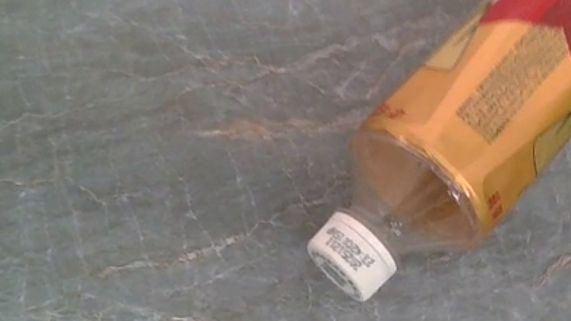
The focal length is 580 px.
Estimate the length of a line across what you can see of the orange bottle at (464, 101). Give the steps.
Actual size ≈ 6.0 cm
Edges: (424, 62), (537, 173)
Size in pixels = √((537 − 424)² + (173 − 62)²) = 158 px
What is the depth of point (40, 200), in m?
0.228
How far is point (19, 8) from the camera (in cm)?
25.5
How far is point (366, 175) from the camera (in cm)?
22.0
